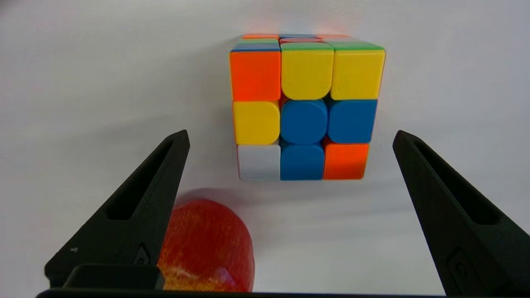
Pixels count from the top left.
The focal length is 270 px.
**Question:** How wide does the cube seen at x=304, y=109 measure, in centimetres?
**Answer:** 2.4 centimeters

